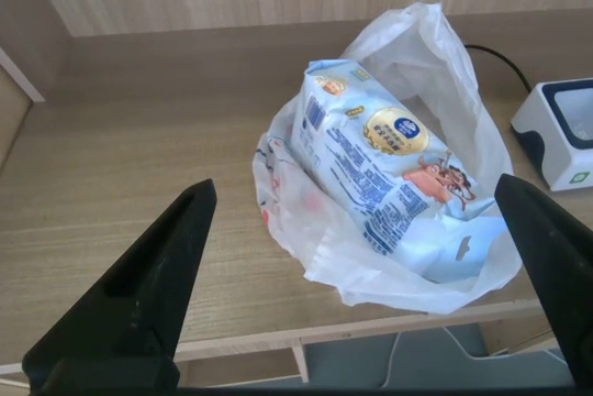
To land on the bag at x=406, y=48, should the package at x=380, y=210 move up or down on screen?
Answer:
up
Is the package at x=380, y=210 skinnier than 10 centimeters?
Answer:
no
